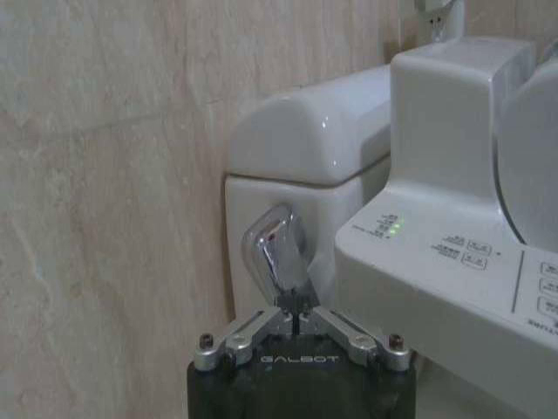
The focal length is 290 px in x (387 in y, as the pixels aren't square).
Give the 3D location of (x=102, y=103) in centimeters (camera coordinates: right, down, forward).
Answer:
(-16.6, -7.7, 26.4)

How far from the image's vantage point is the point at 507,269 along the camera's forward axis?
16.1cm

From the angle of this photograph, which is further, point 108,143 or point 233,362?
point 108,143

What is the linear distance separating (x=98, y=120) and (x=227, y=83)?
0.497ft

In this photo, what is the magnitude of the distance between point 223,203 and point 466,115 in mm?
267

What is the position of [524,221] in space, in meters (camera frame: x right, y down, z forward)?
(0.161, 0.004, 0.185)

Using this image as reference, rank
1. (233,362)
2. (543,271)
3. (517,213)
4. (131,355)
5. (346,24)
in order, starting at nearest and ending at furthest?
1. (233,362)
2. (543,271)
3. (517,213)
4. (131,355)
5. (346,24)

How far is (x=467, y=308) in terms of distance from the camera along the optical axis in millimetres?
147

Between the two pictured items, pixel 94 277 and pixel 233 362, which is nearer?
pixel 233 362

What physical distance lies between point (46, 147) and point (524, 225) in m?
0.364

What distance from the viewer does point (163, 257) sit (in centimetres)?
30.9

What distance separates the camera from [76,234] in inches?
9.96

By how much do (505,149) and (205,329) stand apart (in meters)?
0.324

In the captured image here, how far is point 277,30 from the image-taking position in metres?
0.415

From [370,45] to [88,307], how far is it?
63.4 centimetres

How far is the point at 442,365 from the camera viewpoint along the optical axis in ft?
0.526

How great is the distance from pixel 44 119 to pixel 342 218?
0.259m

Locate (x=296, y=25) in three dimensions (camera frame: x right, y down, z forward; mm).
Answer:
(24, -221, 443)

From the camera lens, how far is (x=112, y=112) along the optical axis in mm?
270

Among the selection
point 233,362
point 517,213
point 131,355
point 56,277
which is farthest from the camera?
point 131,355

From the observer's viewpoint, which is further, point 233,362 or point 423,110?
point 423,110

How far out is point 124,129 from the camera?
0.910 ft

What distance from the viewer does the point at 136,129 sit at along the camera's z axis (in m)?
0.285
